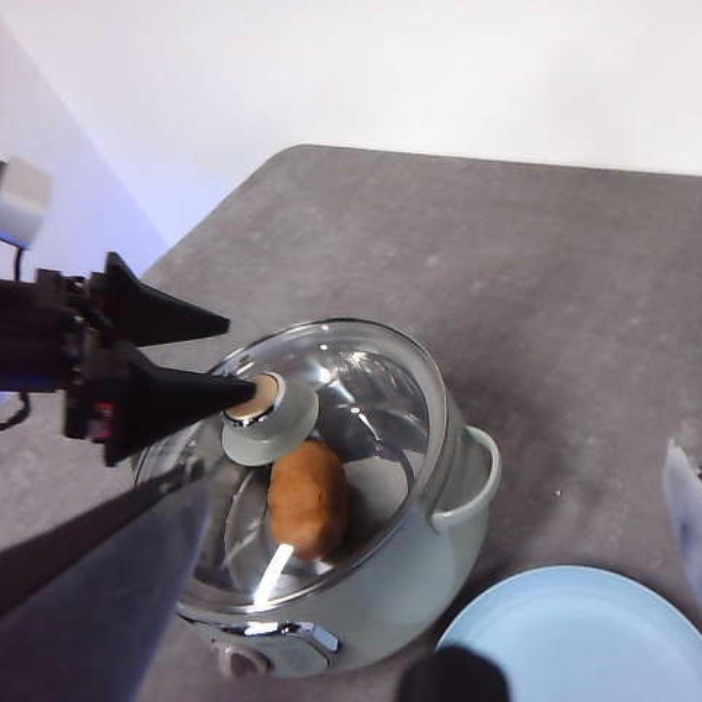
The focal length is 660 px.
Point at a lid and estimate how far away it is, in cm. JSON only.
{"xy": [378, 386], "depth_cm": 54.3}
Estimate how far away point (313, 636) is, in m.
0.405
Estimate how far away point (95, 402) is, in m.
0.346
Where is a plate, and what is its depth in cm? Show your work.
Position in the image: (572, 632)
Opposite edges: (445, 633), (699, 633)
Size in the image = 699 - 445 = 254 px
True size ≈ 16.7 cm
Depth = focal length × true size / size in the image = 660 × 16.7 / 254 = 43.4 cm
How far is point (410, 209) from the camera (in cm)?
86.4
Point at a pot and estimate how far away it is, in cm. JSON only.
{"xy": [423, 471], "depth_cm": 42.6}
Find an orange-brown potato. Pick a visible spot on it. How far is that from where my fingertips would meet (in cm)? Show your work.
Where the fingertips would meet: pixel (442, 476), depth ≈ 13.4 cm
Orange-brown potato: pixel (306, 483), depth ≈ 47.7 cm
Forward = object depth - fingertip depth = 47.7 - 13.4 = 34.3 cm
Right of the fingertips ≈ -9.9 cm
Down from the fingertips ≈ 7.1 cm
Straight-line distance = √(forward² + right² + down²) = √(34.3² + (-9.9)² + 7.1²) = 36.4 cm
